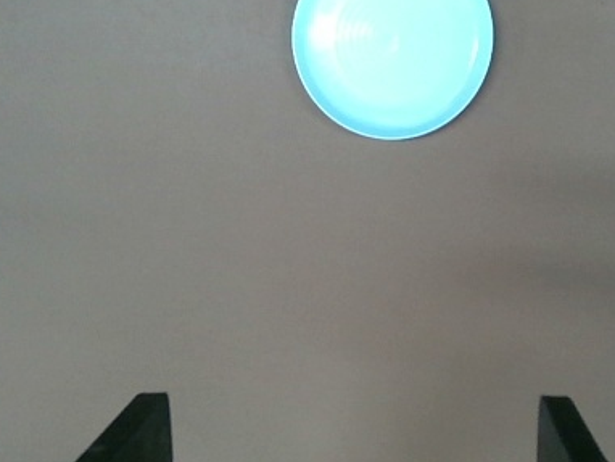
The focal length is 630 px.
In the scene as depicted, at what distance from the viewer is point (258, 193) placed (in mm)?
639

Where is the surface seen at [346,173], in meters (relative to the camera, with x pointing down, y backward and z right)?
(-0.058, -0.617, 0.040)

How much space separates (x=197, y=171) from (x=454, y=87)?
26.9 cm

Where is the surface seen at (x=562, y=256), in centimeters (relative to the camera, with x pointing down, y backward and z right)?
(2.6, -59.5, 25.3)

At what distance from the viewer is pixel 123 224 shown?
2.211 feet

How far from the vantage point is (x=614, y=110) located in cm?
55.3

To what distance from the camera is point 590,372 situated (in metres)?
0.62

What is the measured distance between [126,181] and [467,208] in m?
0.35

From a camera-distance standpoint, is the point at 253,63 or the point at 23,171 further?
the point at 23,171

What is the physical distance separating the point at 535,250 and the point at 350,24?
28.3cm

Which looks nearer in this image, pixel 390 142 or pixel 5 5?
pixel 390 142

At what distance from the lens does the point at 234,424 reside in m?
0.70

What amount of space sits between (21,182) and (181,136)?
0.18 m

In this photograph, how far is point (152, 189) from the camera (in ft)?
2.16

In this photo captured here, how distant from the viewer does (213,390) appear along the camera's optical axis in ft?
2.30

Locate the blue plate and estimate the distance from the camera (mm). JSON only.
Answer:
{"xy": [395, 36], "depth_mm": 568}

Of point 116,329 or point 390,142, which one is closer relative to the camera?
point 390,142

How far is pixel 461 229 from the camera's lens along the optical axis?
1.996ft
